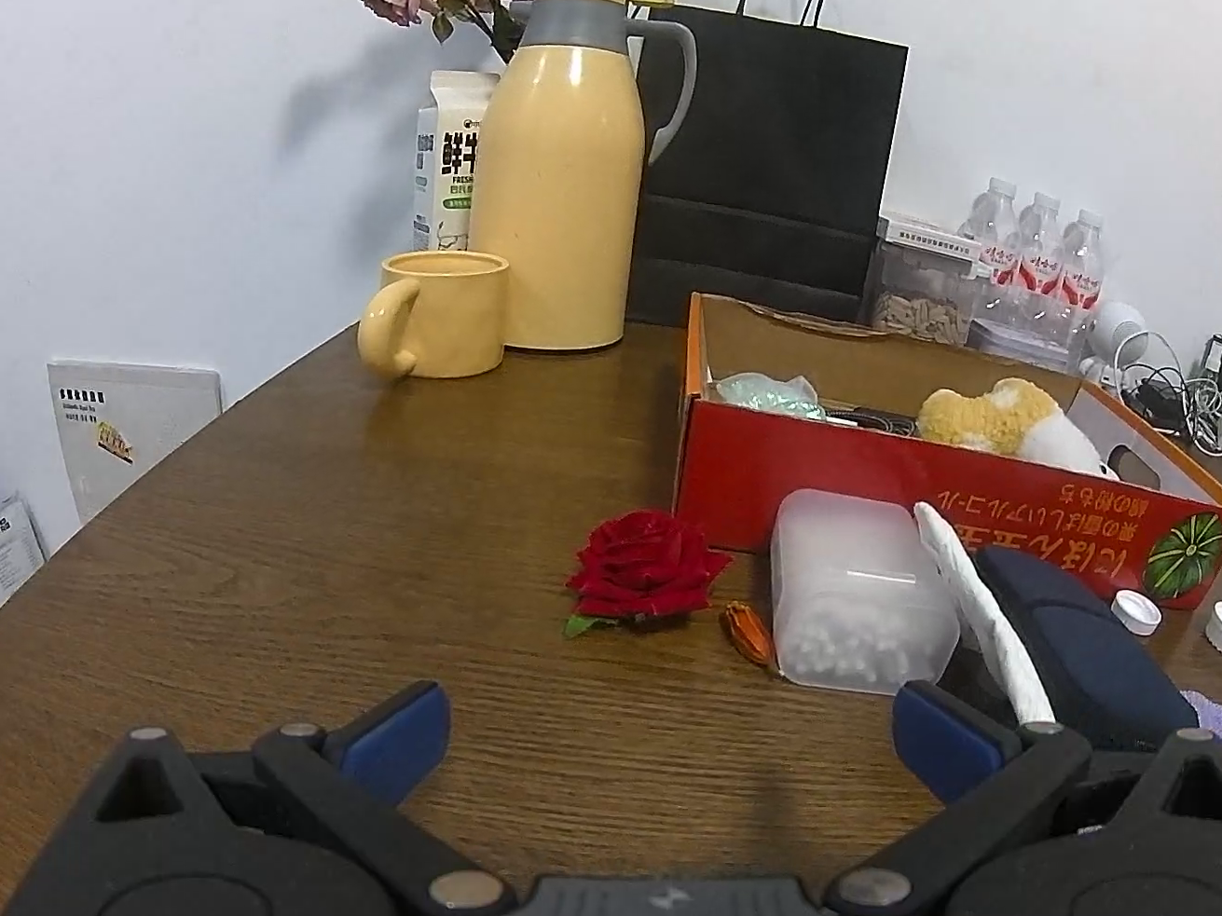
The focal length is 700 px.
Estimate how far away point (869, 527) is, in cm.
27.5
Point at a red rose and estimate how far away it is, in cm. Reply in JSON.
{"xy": [645, 562], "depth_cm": 25.3}
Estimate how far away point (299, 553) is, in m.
0.274
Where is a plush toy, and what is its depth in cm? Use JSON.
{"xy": [995, 416], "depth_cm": 40.4}
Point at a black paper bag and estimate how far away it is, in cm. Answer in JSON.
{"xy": [771, 173], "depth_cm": 60.3}
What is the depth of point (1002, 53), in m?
0.600
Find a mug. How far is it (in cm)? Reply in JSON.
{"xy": [440, 315], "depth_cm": 44.3}
